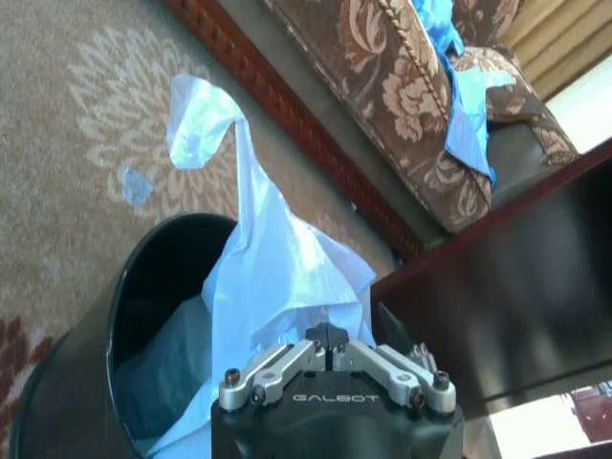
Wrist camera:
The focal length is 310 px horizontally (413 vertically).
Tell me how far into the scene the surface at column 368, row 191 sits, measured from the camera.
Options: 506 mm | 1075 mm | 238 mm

1075 mm

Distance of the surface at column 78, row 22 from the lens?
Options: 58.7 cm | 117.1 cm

58.7 cm

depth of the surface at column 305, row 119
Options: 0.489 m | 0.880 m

0.880 m

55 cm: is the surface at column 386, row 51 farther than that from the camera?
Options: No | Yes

Yes

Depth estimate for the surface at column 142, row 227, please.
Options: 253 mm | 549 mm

549 mm

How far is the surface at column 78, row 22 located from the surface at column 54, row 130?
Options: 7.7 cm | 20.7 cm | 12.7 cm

20.7 cm

